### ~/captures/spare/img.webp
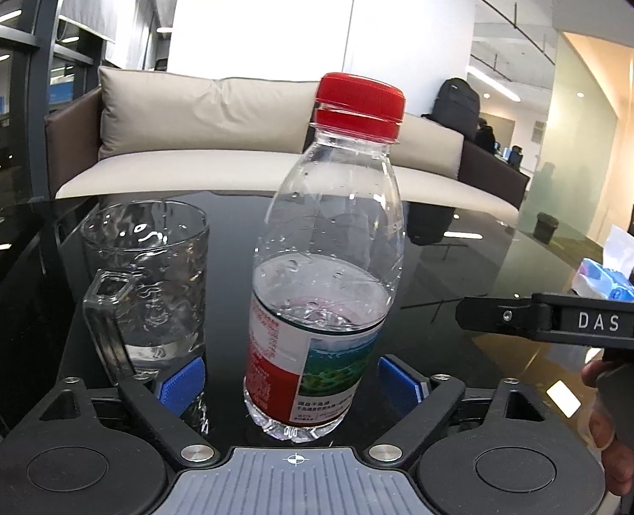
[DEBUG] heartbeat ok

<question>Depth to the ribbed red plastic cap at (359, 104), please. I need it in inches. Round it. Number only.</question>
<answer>4</answer>
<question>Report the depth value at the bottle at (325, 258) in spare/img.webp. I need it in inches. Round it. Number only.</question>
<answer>5</answer>
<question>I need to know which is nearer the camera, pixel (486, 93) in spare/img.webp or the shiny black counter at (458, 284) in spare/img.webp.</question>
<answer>shiny black counter at (458, 284) in spare/img.webp</answer>
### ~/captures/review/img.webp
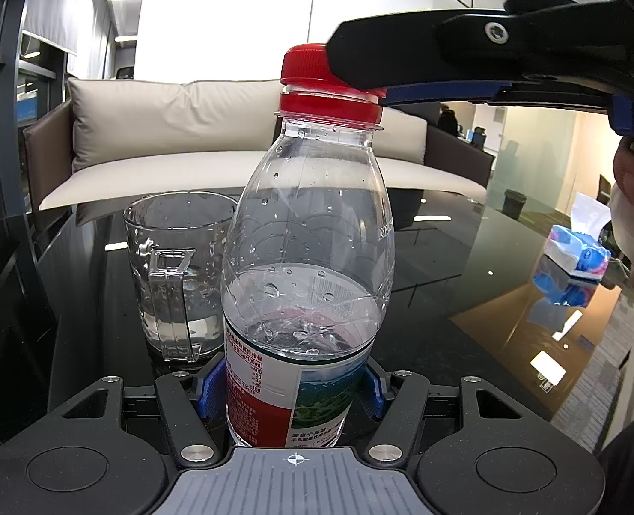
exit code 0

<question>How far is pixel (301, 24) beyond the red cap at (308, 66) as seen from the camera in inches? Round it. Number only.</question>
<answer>54</answer>
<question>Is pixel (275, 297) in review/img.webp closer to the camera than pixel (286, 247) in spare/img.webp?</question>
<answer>Yes.</answer>
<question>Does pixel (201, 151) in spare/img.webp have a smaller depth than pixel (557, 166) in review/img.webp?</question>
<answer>Yes.</answer>
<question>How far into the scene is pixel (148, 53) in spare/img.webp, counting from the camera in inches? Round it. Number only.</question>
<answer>161</answer>
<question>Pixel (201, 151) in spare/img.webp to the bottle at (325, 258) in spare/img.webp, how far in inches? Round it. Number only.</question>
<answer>49</answer>
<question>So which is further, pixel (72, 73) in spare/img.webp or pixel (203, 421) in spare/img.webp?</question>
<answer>pixel (72, 73) in spare/img.webp</answer>
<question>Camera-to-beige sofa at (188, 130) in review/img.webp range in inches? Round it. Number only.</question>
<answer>47</answer>
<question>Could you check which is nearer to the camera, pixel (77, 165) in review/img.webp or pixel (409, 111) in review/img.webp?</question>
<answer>pixel (77, 165) in review/img.webp</answer>
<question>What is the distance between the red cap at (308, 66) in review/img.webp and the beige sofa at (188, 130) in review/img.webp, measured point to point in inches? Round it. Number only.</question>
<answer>52</answer>
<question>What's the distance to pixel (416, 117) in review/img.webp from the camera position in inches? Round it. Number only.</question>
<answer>71</answer>
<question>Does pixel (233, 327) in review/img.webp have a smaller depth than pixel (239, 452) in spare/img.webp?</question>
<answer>No.</answer>
